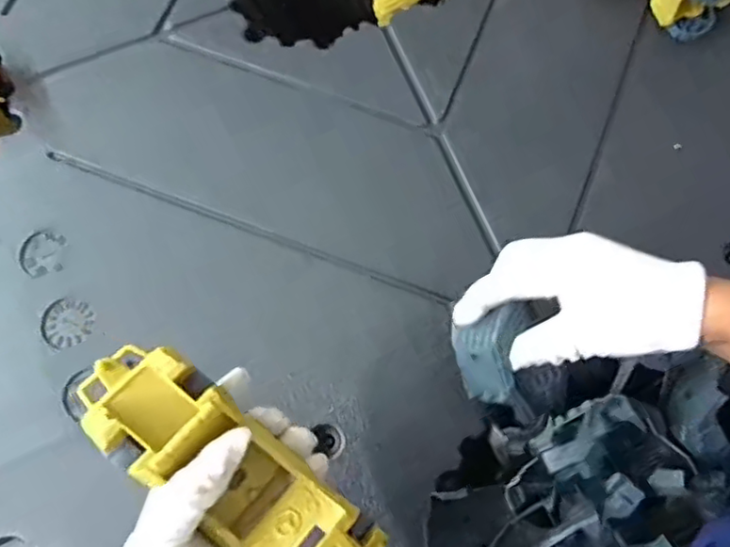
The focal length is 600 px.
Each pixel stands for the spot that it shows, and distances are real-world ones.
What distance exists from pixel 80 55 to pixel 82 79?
0.03 m

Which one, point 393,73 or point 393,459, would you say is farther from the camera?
point 393,73

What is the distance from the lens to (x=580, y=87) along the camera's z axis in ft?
1.62

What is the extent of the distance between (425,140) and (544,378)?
0.732 feet

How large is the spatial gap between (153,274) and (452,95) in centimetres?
28.2

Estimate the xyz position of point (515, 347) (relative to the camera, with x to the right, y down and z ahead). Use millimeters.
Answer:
(99, 48, 376)

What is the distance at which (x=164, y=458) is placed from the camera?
0.967 feet

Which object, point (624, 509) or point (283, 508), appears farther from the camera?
point (624, 509)

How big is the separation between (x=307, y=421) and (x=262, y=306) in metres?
0.09

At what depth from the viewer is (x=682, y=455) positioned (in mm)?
400

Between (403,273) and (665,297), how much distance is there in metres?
0.20

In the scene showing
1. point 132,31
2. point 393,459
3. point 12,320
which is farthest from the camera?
point 132,31

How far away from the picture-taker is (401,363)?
1.472 feet

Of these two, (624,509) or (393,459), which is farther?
(393,459)

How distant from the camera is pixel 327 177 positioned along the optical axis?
502 mm

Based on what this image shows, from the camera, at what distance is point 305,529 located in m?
0.30

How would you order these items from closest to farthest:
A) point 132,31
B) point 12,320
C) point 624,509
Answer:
point 624,509, point 12,320, point 132,31

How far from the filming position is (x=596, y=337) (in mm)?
339

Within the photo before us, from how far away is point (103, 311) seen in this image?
1.616ft

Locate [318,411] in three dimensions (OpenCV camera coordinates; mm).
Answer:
(-31, 103, 449)

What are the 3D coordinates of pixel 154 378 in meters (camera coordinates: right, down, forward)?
(-0.099, 0.051, 0.306)

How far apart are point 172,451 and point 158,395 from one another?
0.03m

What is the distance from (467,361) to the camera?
15.32 inches
